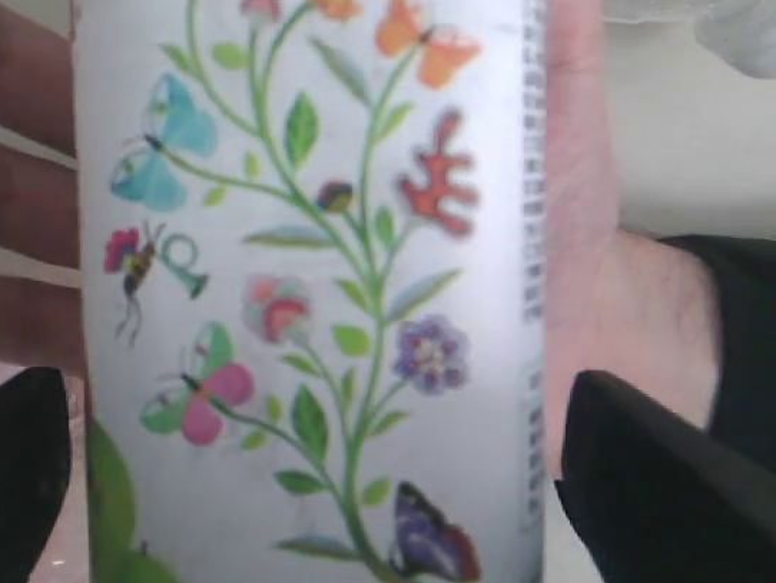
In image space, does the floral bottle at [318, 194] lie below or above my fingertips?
above
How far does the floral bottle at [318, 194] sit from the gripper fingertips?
6.0 cm
